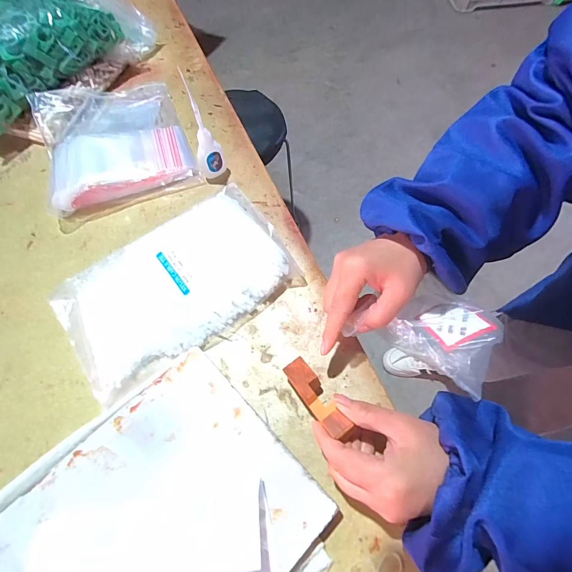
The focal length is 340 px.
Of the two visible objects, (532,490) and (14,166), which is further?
(14,166)

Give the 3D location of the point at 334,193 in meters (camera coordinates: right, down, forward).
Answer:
(0.193, -0.367, 1.333)

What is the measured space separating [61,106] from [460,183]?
0.531m

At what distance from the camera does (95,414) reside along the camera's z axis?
0.314 metres

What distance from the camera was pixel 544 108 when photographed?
0.272 meters

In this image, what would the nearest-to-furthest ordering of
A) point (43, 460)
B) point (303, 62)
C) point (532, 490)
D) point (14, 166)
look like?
point (532, 490)
point (43, 460)
point (14, 166)
point (303, 62)

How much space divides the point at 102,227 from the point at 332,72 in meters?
1.677

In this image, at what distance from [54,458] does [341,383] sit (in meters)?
0.255

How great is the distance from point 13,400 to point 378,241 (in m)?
0.378

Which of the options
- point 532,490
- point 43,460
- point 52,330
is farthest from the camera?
point 52,330

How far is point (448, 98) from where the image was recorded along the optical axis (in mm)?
1529

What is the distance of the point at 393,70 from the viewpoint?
65.11 inches

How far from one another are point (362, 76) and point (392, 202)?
5.576 feet

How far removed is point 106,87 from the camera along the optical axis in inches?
21.18

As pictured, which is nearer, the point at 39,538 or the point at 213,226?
the point at 39,538

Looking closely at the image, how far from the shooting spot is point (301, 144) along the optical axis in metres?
1.465

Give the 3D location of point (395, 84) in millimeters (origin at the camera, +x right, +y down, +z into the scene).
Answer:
(528, -968, 1615)

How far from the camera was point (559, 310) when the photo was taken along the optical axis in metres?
0.512

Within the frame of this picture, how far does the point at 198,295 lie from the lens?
355 millimetres

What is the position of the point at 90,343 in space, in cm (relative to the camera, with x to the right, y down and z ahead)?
(-20.2, 5.9, 34.6)

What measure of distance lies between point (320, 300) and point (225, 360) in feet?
0.373

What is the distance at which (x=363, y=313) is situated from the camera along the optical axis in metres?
0.295
